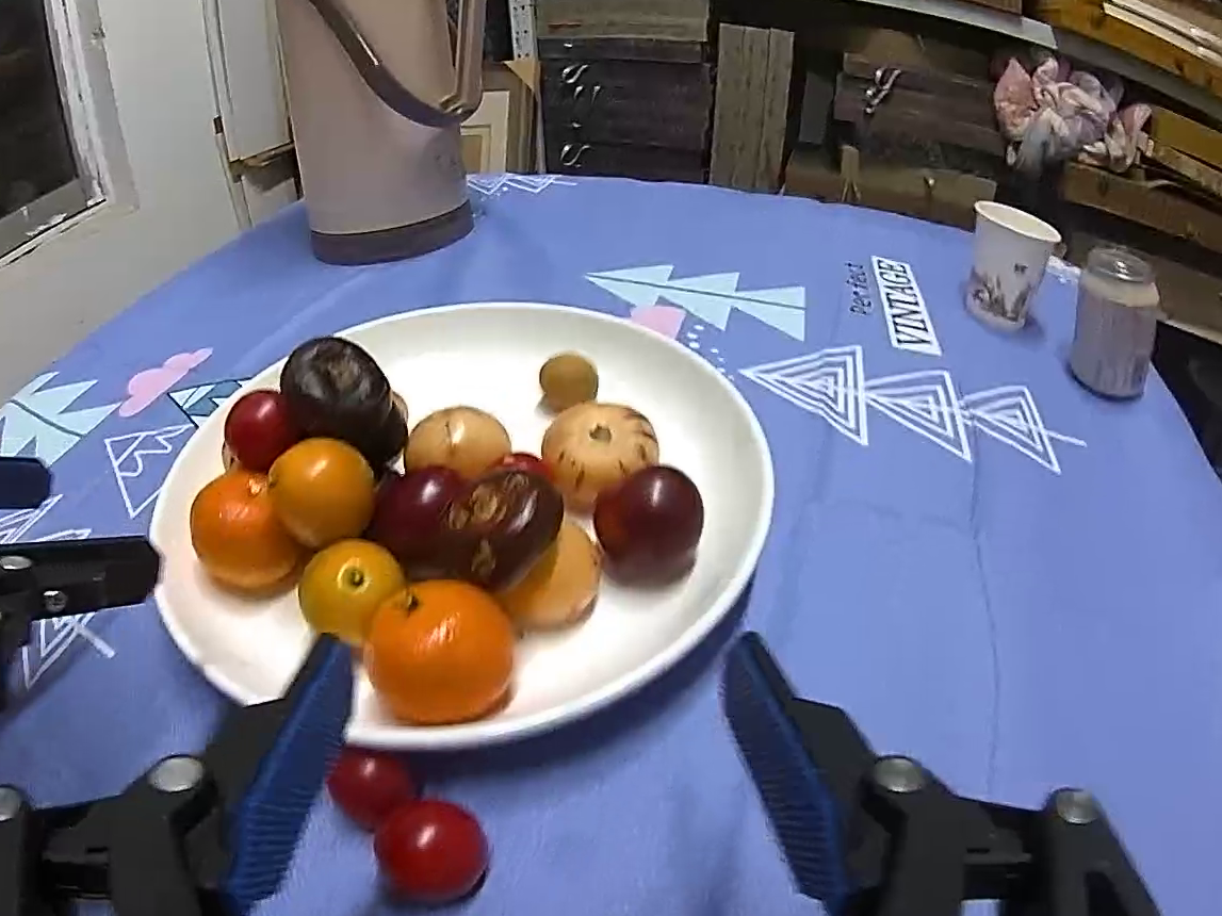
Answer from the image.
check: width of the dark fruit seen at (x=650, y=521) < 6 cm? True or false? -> True.
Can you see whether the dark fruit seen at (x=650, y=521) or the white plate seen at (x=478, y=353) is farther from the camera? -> white plate
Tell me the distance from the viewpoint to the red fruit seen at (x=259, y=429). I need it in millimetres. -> 231
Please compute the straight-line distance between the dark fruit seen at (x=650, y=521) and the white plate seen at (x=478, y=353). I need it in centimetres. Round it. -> 17
